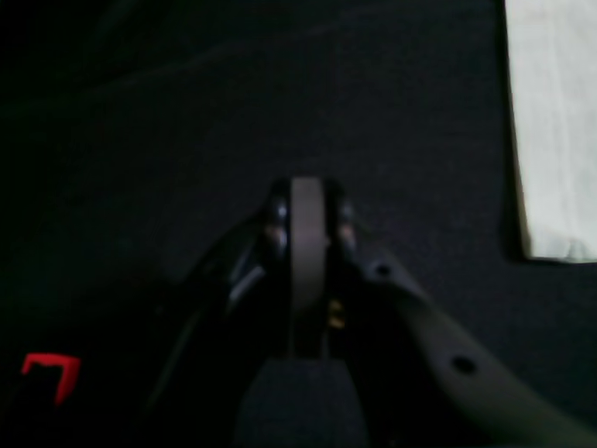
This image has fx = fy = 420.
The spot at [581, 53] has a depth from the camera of 18.0 centimetres.
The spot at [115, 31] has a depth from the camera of 28.1 centimetres.
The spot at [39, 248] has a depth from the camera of 25.5 centimetres.
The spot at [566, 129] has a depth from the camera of 17.3 centimetres.
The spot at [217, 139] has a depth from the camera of 23.2 centimetres.
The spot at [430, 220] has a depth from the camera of 18.0 centimetres.
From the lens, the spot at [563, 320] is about 15.4 centimetres away.
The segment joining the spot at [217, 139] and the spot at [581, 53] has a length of 17.7 centimetres.
